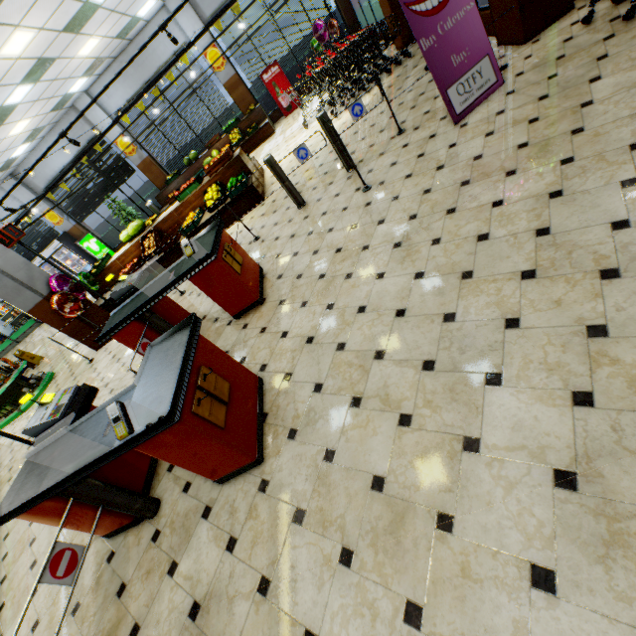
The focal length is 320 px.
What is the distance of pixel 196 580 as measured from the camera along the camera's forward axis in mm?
2352

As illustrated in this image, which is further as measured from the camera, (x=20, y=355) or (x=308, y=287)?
(x=20, y=355)

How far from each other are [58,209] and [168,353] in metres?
17.0

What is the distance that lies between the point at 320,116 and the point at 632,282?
4560mm

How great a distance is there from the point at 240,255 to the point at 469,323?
10.6 feet

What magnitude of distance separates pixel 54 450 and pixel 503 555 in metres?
3.48

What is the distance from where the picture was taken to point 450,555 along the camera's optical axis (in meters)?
1.61

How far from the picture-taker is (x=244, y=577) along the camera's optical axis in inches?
84.7

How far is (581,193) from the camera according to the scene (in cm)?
250

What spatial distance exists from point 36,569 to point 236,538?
309cm

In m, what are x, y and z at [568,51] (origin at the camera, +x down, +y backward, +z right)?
(-3.25, -3.87, 3.06)

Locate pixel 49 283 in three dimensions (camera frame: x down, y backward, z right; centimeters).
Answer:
(-74, -689, -583)

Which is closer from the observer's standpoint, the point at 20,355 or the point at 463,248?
the point at 463,248

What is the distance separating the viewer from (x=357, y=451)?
225 centimetres

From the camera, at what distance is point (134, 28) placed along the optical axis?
10.8m

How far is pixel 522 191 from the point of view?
2883 mm

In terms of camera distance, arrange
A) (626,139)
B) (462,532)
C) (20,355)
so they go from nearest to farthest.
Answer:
(462,532) < (626,139) < (20,355)

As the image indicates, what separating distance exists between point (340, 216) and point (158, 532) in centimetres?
426

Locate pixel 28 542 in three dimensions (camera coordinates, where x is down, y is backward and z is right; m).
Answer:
(2.87, -4.07, -3.71)

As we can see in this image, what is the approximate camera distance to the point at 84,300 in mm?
7430

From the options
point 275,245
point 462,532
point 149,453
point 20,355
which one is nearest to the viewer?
point 462,532

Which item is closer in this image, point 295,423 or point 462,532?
point 462,532

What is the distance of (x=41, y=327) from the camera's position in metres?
16.8
